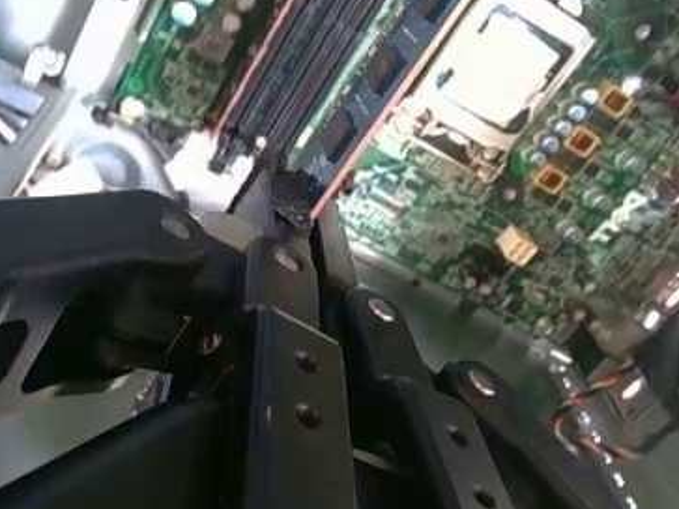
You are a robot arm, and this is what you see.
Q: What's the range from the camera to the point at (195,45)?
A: ~26.4 cm
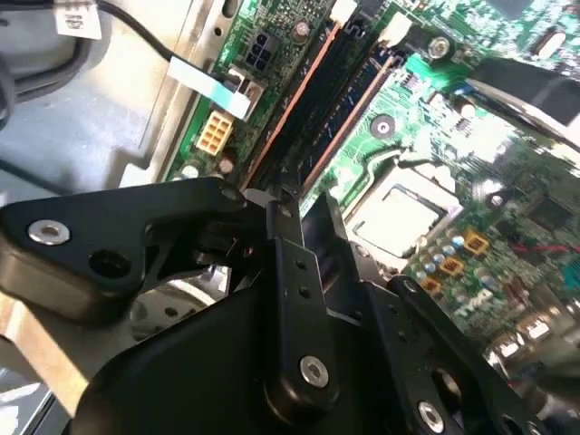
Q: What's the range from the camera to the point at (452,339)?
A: ~9.7 cm
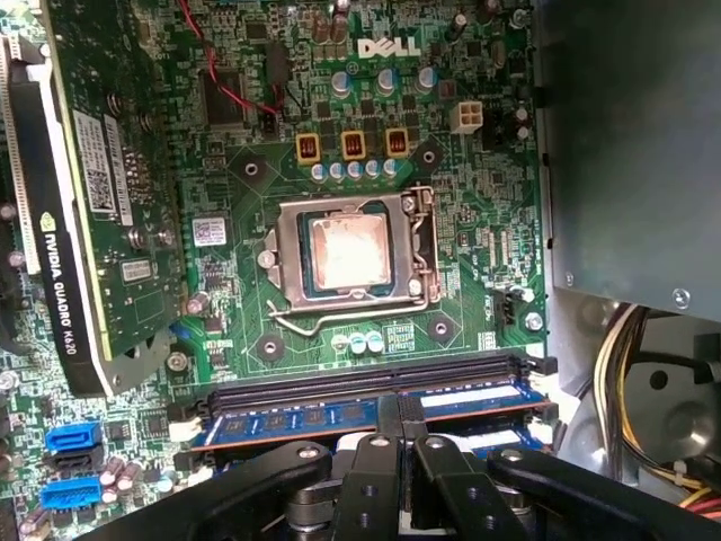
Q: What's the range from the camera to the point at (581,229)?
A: ~18.6 cm
